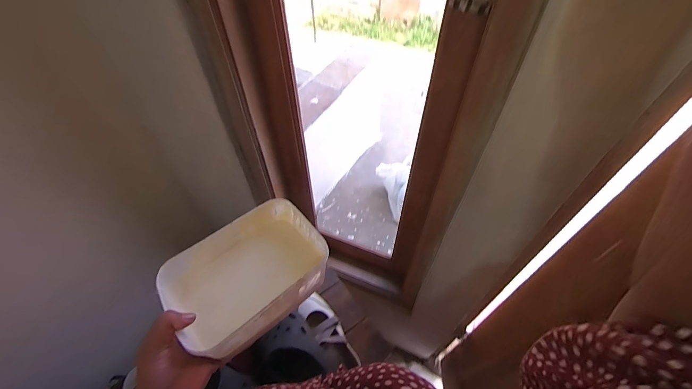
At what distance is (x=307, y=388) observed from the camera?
33.6cm

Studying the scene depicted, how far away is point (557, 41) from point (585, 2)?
0.116 ft

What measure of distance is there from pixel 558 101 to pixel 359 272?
2.428ft

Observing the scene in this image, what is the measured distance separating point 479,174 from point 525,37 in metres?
0.189

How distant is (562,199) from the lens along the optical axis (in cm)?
43.0

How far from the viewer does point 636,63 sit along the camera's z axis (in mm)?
285

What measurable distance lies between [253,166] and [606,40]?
63.4 cm

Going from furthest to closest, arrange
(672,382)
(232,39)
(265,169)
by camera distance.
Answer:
(265,169) > (232,39) > (672,382)

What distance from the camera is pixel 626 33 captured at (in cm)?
27.3

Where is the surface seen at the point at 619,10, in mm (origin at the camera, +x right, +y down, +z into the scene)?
(237, -159, 265)

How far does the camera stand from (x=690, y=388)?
0.171 meters

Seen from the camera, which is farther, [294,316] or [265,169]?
[265,169]

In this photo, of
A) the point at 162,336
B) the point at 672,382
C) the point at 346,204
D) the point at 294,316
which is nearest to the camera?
the point at 672,382

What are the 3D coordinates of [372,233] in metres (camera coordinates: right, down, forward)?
(0.126, 0.184, 1.444)

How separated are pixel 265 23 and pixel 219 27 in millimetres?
81

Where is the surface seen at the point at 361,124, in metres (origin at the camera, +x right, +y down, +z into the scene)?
(0.083, -0.381, 1.672)

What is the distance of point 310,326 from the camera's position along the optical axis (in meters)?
0.674

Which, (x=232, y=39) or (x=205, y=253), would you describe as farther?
(x=232, y=39)

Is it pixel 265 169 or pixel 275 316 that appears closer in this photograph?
pixel 275 316

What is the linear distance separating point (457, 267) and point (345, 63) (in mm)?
1185

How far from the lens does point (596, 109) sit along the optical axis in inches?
12.82

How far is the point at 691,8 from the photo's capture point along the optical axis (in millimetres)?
242

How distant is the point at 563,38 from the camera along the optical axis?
29.7cm
